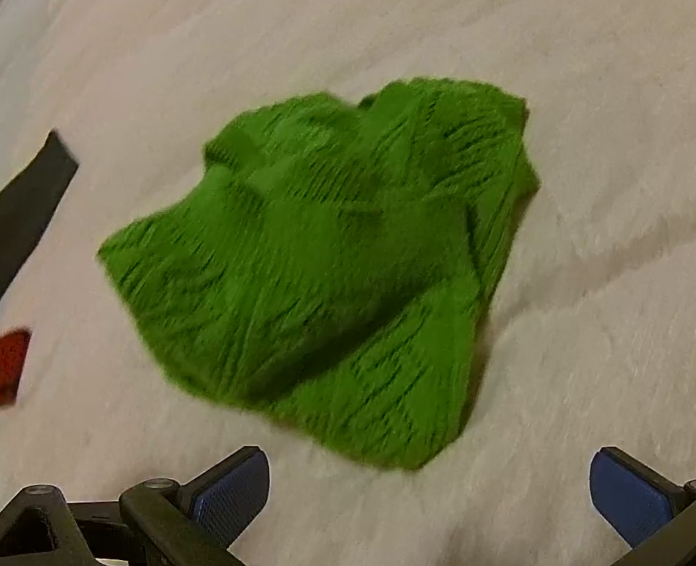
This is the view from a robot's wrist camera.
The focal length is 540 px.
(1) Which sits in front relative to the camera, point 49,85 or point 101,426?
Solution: Point 101,426
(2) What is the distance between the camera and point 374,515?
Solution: Roughly 34.1 centimetres
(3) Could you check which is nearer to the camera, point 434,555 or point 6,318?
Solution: Point 434,555
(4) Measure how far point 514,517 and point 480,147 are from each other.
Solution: Roughly 24.4 centimetres
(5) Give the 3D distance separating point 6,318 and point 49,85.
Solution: Roughly 39.8 centimetres
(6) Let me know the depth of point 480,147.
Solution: Roughly 35.4 centimetres
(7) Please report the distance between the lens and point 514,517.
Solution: Roughly 30.7 centimetres
